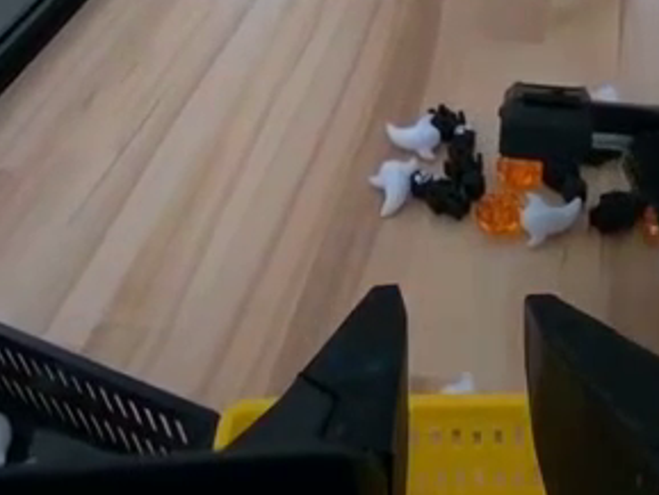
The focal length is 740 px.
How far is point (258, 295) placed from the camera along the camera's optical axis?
14.04 inches

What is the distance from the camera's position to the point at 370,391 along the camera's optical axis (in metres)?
0.074

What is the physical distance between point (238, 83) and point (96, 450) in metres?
0.245

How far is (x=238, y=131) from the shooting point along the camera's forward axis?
1.441 feet

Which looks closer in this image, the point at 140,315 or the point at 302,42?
the point at 140,315

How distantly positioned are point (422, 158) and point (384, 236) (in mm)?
56

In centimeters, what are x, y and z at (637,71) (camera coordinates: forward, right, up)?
(41.3, 18.3, 10.4)

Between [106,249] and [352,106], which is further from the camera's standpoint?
[352,106]

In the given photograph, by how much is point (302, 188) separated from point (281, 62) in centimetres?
11.9

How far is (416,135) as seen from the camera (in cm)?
39.6

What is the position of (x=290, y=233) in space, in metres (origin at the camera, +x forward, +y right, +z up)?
(0.379, -0.018, 0.007)

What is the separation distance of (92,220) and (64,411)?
0.429 feet

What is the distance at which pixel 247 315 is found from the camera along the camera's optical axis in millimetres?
350

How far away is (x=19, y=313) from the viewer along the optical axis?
14.80 inches

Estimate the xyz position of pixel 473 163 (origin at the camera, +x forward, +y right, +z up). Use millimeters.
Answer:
(375, 75, 44)

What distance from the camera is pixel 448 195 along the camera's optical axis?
364 millimetres

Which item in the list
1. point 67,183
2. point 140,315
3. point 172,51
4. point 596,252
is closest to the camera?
point 596,252

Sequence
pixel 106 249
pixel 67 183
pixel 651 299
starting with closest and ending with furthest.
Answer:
pixel 651 299, pixel 106 249, pixel 67 183

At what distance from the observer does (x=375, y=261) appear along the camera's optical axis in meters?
0.357

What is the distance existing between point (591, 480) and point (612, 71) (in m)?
0.388

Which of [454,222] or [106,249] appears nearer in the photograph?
[454,222]

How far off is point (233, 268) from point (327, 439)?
0.310 meters

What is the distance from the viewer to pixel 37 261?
1.304ft
